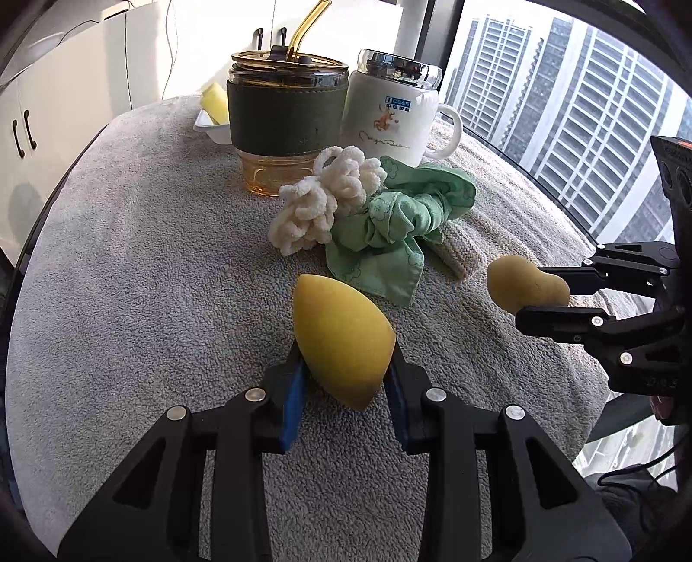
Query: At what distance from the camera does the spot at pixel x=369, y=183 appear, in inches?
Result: 5.4 inches.
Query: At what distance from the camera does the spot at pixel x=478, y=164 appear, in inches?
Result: 12.9 inches.
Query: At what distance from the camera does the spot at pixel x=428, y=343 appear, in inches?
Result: 5.6 inches.
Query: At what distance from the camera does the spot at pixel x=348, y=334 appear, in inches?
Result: 3.7 inches.
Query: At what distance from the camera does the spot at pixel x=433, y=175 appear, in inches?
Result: 6.1 inches.
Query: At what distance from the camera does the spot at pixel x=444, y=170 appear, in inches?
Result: 5.7 inches.
